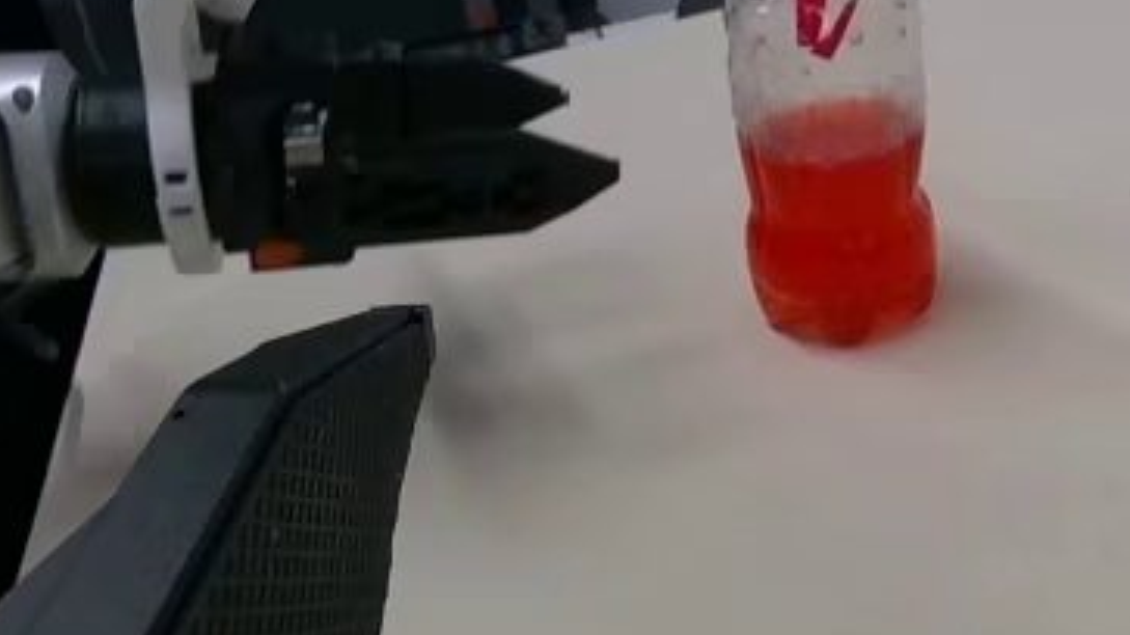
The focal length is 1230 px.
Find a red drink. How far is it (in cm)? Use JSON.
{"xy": [838, 238], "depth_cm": 35.6}
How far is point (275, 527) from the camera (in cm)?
7.0
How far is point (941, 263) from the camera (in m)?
0.41
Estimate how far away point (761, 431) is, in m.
0.34
